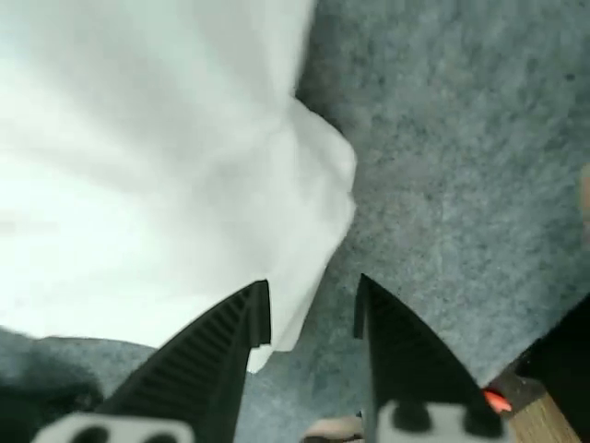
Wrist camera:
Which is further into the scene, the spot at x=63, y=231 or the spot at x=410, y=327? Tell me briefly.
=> The spot at x=63, y=231 is further away.
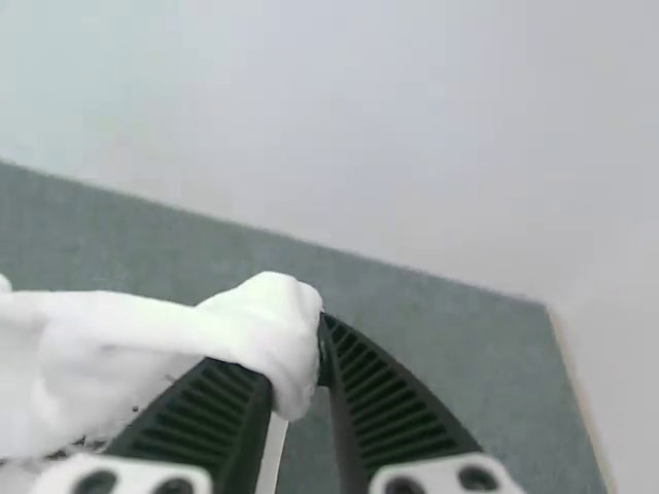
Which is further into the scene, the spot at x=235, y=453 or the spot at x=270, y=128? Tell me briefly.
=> The spot at x=270, y=128 is further away.
